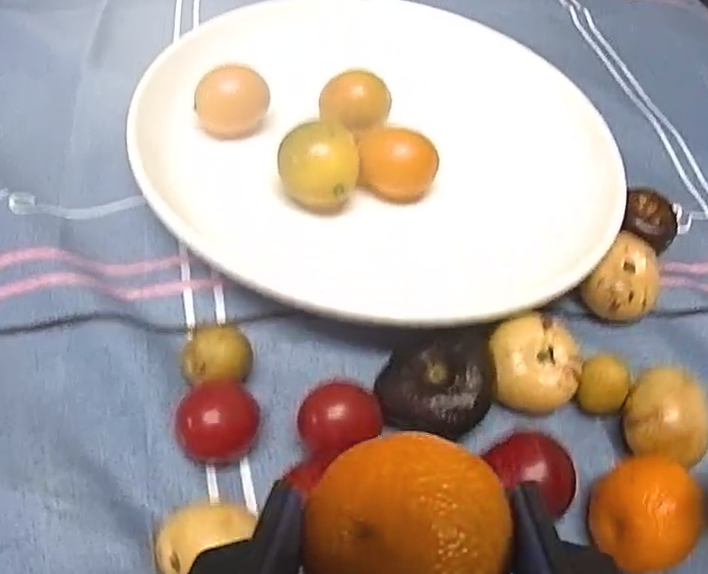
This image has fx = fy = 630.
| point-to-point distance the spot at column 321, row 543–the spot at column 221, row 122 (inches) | 10 |
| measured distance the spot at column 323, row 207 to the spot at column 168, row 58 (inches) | 5 |
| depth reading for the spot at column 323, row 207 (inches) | 12 |
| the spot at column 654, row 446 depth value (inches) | 9 |
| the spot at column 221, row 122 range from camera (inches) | 12 |
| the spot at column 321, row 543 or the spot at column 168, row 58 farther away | spot at column 168, row 58 |
